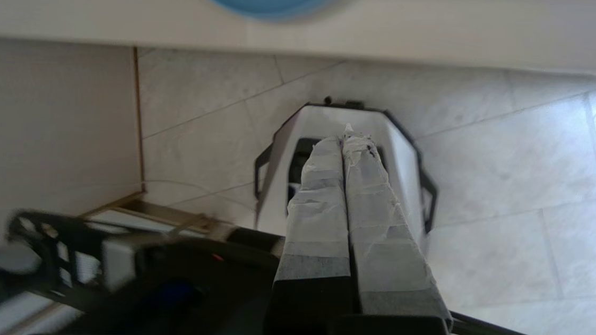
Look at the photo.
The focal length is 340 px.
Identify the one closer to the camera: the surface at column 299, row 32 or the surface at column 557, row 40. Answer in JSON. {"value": "surface at column 557, row 40"}
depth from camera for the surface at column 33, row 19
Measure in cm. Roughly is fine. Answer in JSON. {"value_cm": 43}
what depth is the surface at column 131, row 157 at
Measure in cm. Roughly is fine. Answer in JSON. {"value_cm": 160}
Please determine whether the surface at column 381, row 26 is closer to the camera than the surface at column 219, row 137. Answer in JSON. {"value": true}
